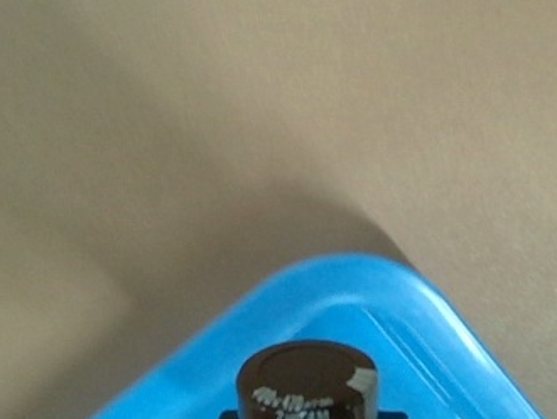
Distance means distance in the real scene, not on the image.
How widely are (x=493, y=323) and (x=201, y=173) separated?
0.354ft

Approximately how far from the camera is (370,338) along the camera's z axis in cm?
21.5

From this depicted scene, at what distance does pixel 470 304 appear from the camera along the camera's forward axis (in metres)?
0.212

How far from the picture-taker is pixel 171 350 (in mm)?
219

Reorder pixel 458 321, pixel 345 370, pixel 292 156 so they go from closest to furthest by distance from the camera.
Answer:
pixel 345 370 → pixel 458 321 → pixel 292 156

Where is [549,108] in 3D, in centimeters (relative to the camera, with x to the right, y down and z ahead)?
(8.5, -3.2, 19.9)

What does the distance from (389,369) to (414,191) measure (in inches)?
2.39

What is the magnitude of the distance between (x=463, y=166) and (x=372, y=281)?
5.3 centimetres

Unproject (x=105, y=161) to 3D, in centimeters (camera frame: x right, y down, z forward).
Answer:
(-5.2, -1.5, 20.8)

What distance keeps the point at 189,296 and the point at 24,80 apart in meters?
0.082

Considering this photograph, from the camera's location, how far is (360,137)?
7.99 inches

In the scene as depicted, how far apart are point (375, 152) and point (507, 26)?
5.6 cm

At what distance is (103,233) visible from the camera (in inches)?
8.37

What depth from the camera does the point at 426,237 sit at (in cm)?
20.8

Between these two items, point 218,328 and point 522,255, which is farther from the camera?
point 522,255

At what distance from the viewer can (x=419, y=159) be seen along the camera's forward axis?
0.203 m

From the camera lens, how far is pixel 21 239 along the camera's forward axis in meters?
0.214

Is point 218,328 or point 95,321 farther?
point 95,321

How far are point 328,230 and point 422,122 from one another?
0.045 m

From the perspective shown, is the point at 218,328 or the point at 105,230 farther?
the point at 105,230

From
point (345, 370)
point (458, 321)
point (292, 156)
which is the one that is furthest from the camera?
point (292, 156)

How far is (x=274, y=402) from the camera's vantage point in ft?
0.405

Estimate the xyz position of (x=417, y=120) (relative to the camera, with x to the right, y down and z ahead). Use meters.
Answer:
(0.044, -0.028, 0.201)
